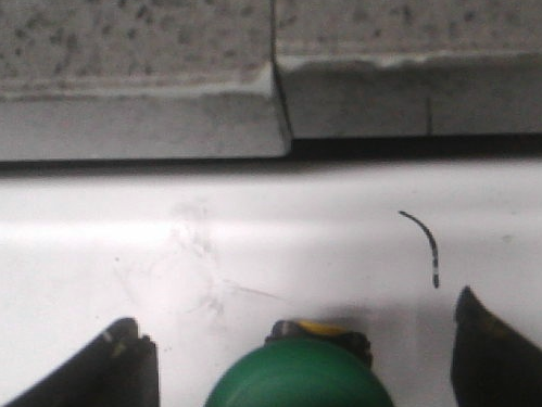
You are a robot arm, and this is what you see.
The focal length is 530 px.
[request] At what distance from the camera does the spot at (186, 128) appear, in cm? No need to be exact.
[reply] 12 centimeters
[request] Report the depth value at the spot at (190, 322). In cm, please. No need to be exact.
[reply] 18 centimeters
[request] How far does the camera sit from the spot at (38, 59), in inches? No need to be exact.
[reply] 4 inches
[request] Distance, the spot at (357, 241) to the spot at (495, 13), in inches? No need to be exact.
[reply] 4 inches
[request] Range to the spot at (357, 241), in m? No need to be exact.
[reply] 0.18 meters
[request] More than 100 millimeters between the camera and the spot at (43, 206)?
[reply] yes
